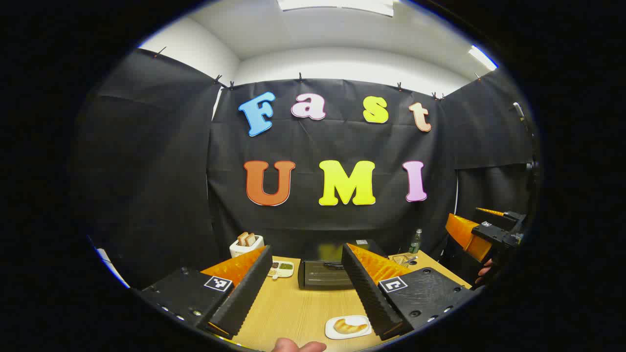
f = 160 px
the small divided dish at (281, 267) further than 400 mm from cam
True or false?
true
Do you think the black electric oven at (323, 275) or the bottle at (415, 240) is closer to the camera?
the black electric oven
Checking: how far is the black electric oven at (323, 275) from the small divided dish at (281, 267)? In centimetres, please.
26 cm
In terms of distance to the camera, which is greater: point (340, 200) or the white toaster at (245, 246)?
point (340, 200)
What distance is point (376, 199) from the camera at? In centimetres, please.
85 cm
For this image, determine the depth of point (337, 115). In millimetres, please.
898 mm
